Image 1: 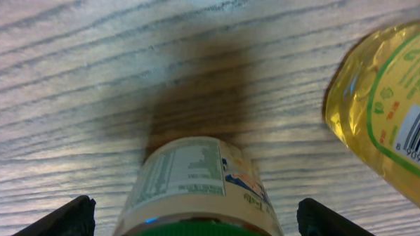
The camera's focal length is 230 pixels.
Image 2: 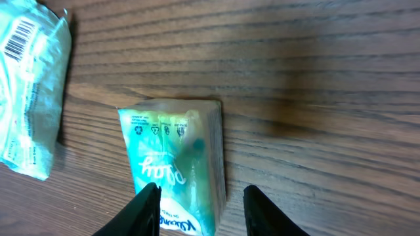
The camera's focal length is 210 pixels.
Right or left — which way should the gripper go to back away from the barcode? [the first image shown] left
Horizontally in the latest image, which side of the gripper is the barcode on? left
